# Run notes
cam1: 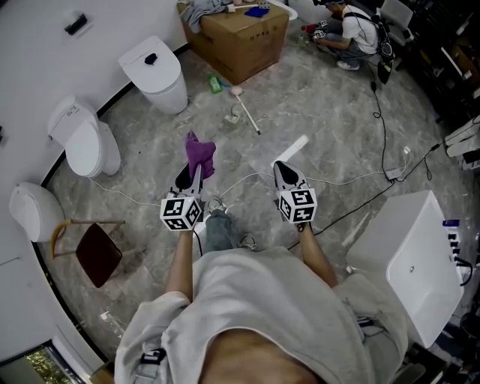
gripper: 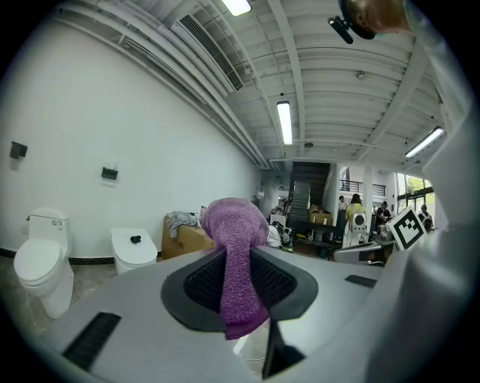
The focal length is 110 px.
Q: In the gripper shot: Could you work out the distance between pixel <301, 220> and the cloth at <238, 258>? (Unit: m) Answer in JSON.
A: {"answer_m": 3.51}
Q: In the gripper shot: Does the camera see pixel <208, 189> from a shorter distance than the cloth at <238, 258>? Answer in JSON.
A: {"answer": false}
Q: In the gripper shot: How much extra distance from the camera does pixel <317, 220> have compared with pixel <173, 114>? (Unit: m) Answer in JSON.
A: {"answer_m": 1.18}
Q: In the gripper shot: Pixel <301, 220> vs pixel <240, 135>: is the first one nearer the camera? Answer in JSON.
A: {"answer": false}
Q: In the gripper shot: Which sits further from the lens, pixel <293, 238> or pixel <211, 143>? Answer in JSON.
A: {"answer": "pixel <293, 238>"}
